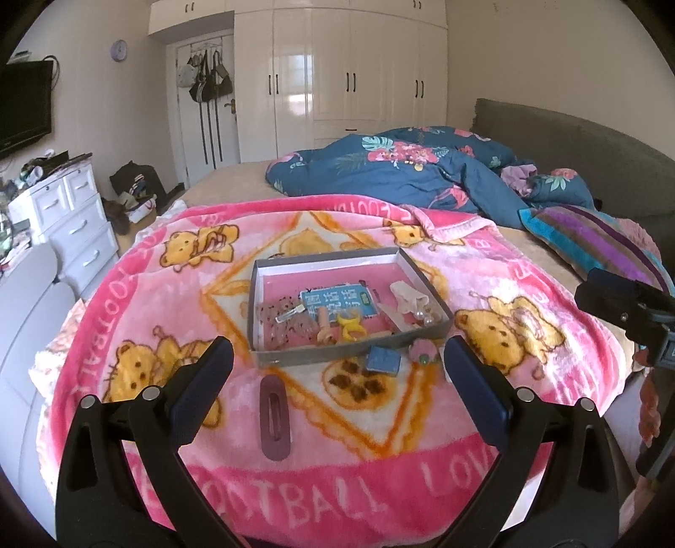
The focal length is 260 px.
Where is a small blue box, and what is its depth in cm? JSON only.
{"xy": [383, 361], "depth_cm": 32.2}
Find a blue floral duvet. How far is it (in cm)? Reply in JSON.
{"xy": [401, 173], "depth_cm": 71.3}
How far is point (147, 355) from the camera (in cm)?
31.8
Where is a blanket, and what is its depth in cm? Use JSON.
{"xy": [169, 337], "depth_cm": 35.6}
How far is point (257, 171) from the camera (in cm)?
134.9
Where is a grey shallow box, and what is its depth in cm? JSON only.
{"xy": [309, 353], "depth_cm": 33.1}
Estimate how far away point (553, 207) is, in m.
0.639
